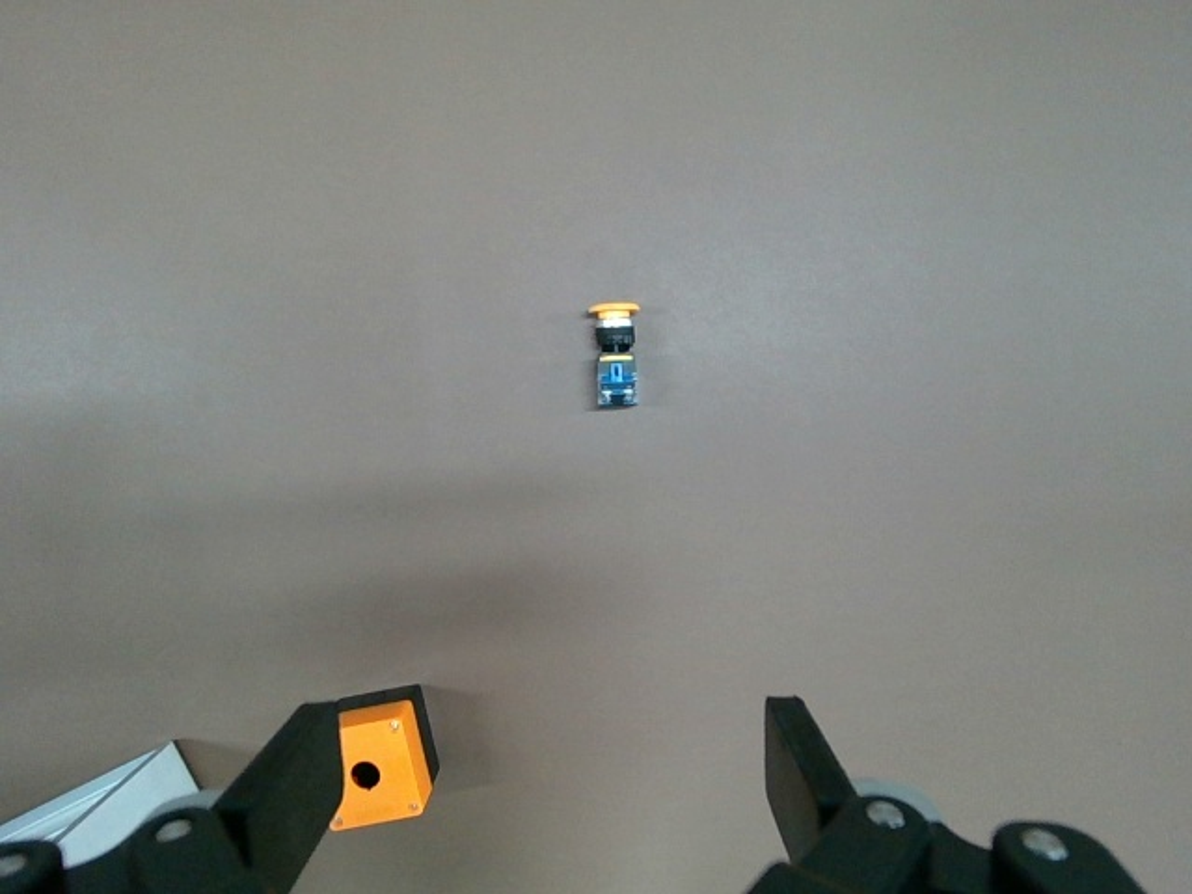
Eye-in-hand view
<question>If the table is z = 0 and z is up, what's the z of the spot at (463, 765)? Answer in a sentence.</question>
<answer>Its height is 0 millimeters.</answer>
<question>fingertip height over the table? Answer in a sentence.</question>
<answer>The tips are 415 millimeters up.</answer>
